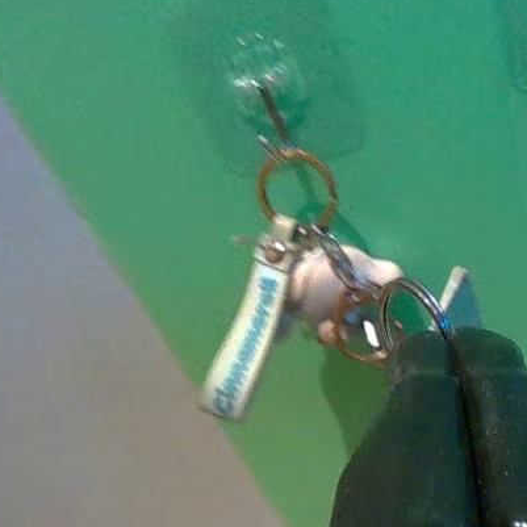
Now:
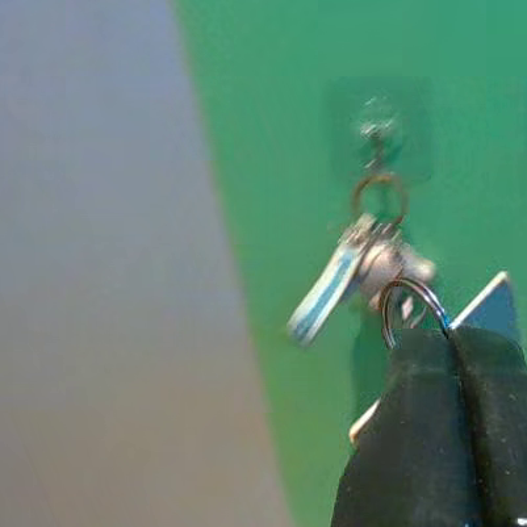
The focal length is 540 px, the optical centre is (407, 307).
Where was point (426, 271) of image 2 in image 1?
[385, 273]
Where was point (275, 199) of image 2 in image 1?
[165, 217]
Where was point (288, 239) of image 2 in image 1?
[199, 264]
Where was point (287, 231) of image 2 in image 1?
[194, 255]
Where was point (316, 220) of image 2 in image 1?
[224, 234]
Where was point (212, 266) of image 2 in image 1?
[129, 305]
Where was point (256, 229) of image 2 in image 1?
[157, 258]
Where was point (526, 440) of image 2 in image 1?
on the gripper
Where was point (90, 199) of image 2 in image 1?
out of view
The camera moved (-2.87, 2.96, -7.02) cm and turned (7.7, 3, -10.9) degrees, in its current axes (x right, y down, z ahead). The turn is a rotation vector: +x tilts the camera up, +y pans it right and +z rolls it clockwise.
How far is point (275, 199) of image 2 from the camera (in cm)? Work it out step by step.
In image 1: (165, 217)
Lens distortion: small
Without the rotation = (165, 217) rotated by (-7.7, -3, 10.9) degrees = (150, 242)
Shift in x = 150 − 275 = -125 px
Pixels from centre = 150 − 407 = -257 px
Depth = (focal length × move right − pixels from centre × move ahead) / shift = (540 × (-2.87) − (-257) × (-7.02)) / (-125) = (-1549.8 − 1804.14) / (-125) = -3353.94 / (-125) = 26.8 cm
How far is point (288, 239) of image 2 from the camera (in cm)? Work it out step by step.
In image 1: (199, 264)
Lens distortion: small
Without the rotation = (199, 264) rotated by (-7.7, -3, 10.9) degrees = (173, 294)
Shift in x = 173 − 288 = -115 px
Pixels from centre = 173 − 407 = -234 px
Depth = (focal length × move right − pixels from centre × move ahead) / shift = (540 × (-2.87) − (-234) × (-7.02)) / (-115) = (-1549.8 − 1642.68) / (-115) = -3192.48 / (-115) = 27.8 cm
